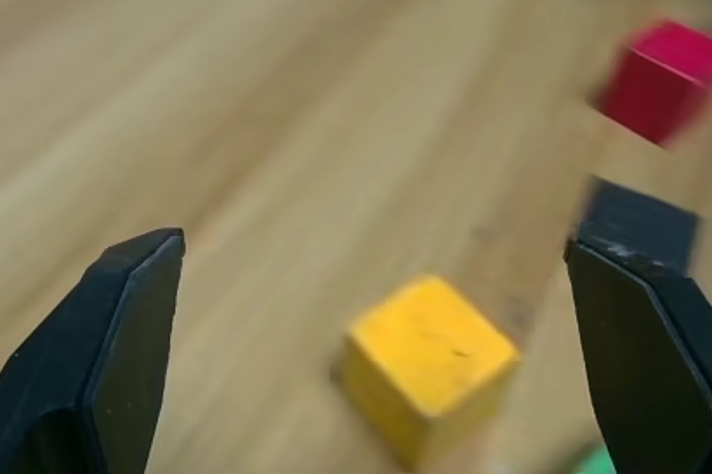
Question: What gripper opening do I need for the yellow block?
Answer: 2.1 inches

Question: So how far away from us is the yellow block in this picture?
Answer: 7.9 inches

